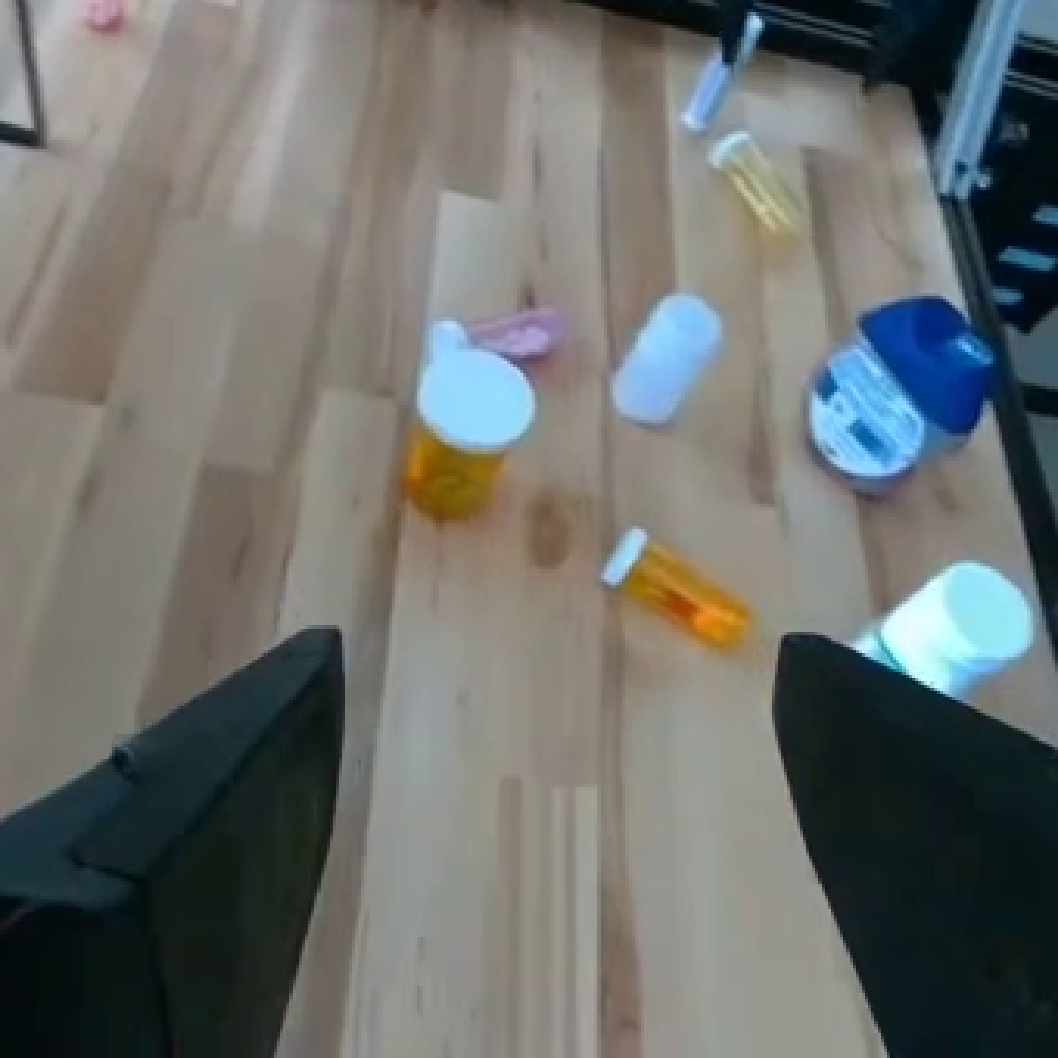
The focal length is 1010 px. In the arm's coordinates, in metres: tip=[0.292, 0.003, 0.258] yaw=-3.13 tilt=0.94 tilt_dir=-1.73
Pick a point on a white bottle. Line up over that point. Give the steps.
White bottle: pixel (956, 633)
Spot straight below the gripper: (340, 999)
Offset right in the picture ≈ 0.206 m
Offset up in the picture ≈ 0.117 m
Picture right, in the arm's axes = (cos(yaw), sin(yaw)) = (cos(-3.13), sin(-3.13)) = (-1.000, -0.012)
Picture up, in the arm's axes = (-sin(yaw), cos(yaw)) = (0.012, -1.000)
Move = offset right · picture right + offset up · picture up = 0.206 · (-1.000, -0.012) + 0.117 · (0.012, -1.000) = (-0.205, -0.119) m
New position = tip + move = (0.292, 0.003) + (-0.205, -0.119) = (0.087, -0.116) m
Distance to move = √((-0.205)² + (-0.119)²) = 0.237 m
Already lined up (within 0.02 m)? 0.237 ≥ 0.02, so no
